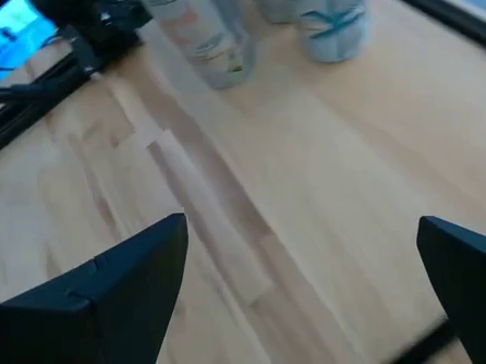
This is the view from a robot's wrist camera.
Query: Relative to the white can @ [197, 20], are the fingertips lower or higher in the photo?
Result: The fingertips are lower in the photo.
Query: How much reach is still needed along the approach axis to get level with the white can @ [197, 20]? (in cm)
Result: The white can @ [197, 20] is 17.1 cm ahead.
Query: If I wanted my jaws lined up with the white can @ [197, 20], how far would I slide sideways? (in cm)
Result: Probably 6.7 cm to the left.
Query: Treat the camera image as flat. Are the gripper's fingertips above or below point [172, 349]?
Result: The gripper's fingertips appear above point [172, 349] in the camera image.
